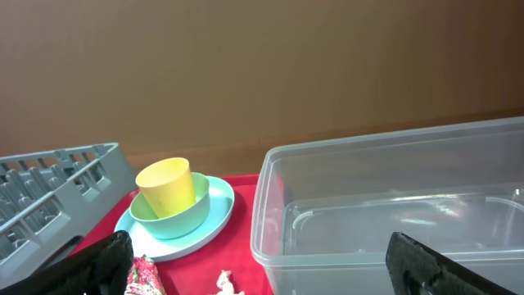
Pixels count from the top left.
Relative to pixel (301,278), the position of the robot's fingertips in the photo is higher.
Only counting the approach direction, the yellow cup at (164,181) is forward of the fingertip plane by 9.1 in.
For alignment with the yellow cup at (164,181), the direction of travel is left.
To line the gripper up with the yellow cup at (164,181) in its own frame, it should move 5.0 in to the left and 4.7 in down.
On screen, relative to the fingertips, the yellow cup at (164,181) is higher.
